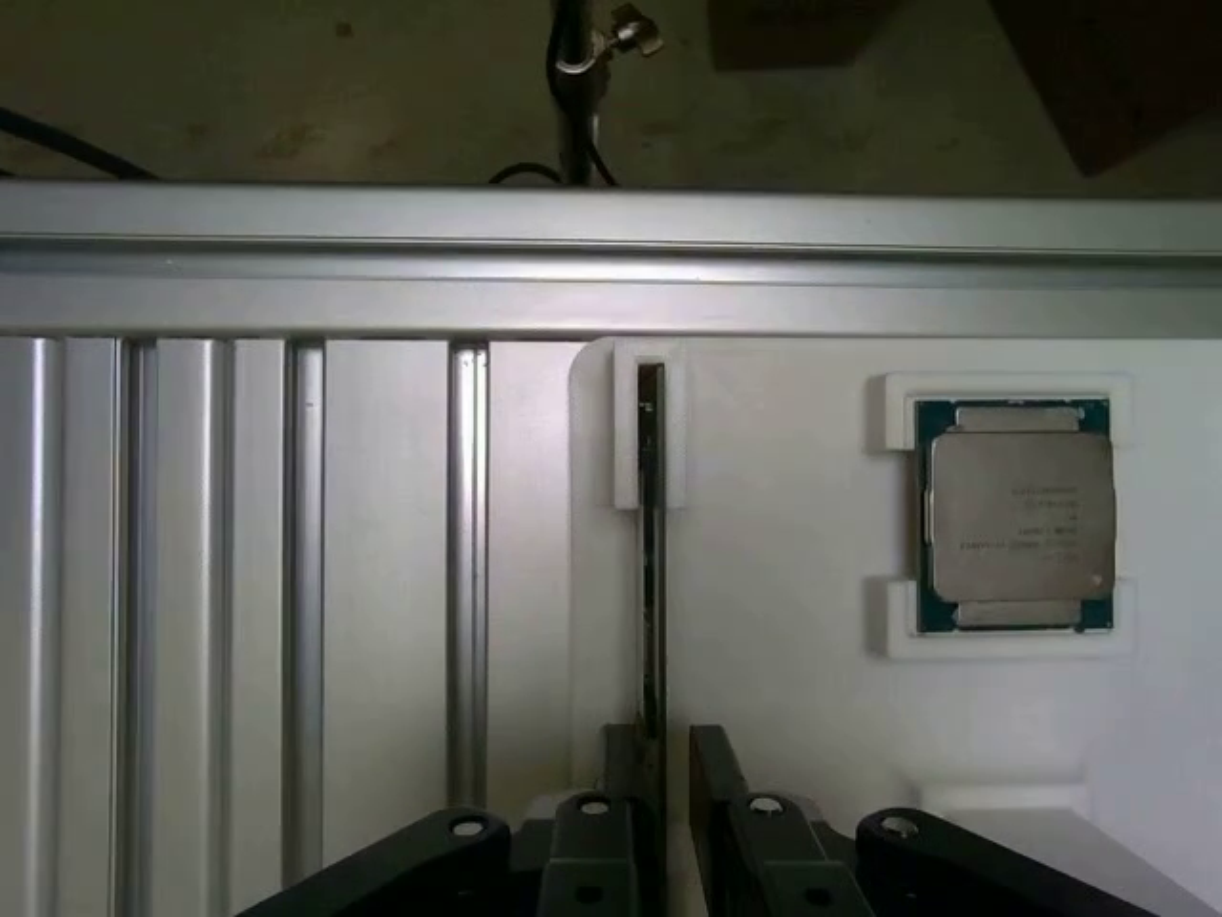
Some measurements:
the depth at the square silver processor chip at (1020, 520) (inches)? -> 6.5
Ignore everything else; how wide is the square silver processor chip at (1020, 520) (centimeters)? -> 4.2
